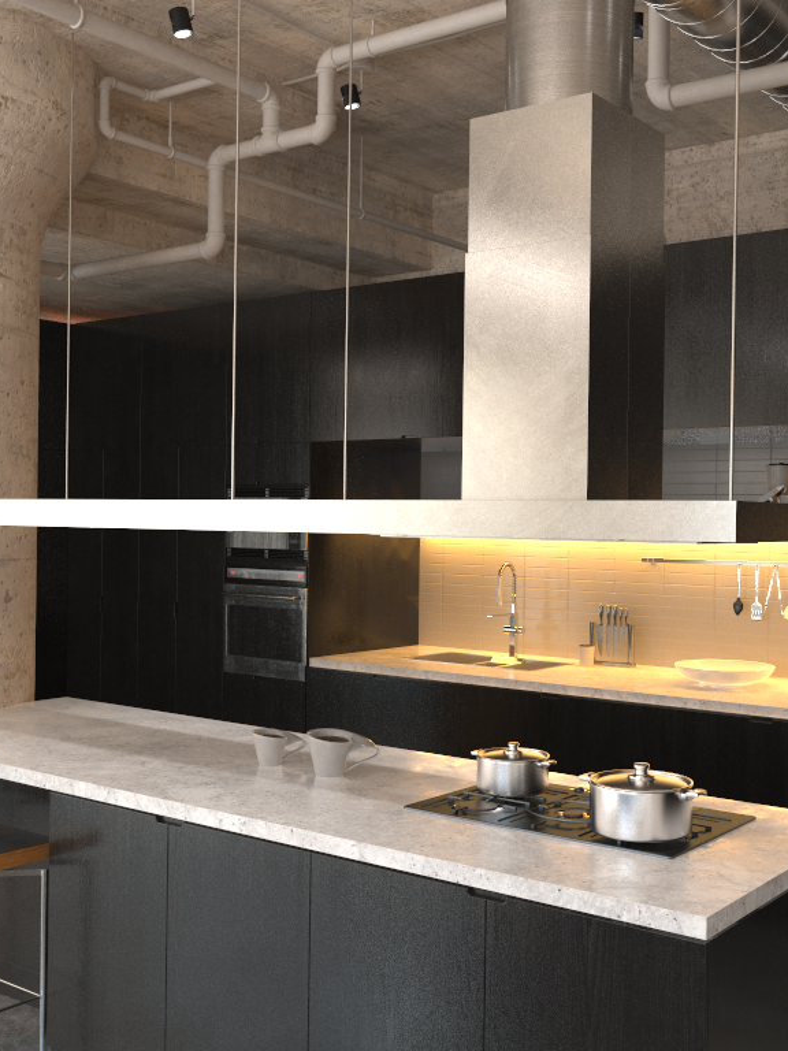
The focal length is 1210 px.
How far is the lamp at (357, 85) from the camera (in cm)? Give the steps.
Endpoints: (363, 58), (347, 110)
Real span ≈ 23.9 cm
Apparent span = √((363 − 347)² + (110 − 58)²) = 54 px
Depth = focal length × real span / apparent span = 1210 × 23.9 / 54 = 535.5 cm
